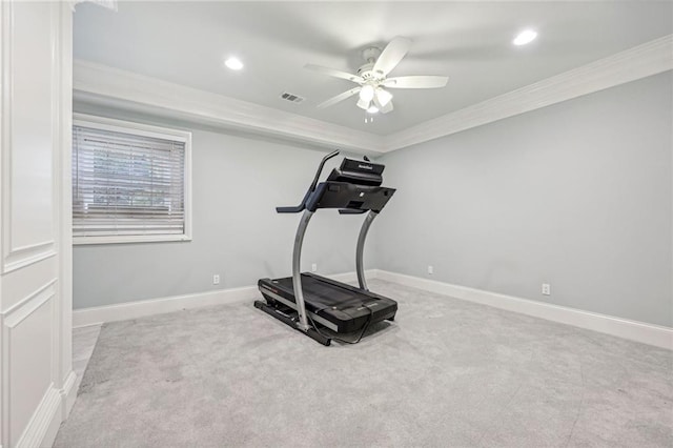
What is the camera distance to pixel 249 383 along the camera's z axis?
1.86m

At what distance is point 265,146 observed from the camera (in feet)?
13.2

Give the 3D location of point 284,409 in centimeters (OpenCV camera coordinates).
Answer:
(-30, 106, 160)

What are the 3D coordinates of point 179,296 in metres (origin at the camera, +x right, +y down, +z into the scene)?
(-1.88, 0.86, 3.36)

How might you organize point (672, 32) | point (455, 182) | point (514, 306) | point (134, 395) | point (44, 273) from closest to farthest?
point (44, 273) < point (134, 395) < point (672, 32) < point (514, 306) < point (455, 182)

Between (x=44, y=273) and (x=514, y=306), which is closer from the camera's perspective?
(x=44, y=273)

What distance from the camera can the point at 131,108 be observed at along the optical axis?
10.0ft

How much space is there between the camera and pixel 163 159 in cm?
334

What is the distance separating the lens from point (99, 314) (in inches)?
114

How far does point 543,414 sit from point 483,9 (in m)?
2.60

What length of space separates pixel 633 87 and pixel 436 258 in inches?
106

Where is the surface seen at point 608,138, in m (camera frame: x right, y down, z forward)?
(2.61, -0.82, 2.70)

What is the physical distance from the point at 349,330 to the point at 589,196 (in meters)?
2.72

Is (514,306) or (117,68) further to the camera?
(514,306)

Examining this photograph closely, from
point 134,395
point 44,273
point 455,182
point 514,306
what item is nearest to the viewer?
point 44,273

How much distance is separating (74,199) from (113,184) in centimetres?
36

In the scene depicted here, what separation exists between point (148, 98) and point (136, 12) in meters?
1.14

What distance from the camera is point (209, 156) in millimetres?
3582

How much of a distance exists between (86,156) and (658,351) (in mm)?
5546

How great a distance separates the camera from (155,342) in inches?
97.0

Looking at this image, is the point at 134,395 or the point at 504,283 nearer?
the point at 134,395

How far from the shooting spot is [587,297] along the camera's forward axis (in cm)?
281

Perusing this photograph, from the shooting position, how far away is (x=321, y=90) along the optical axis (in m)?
3.20
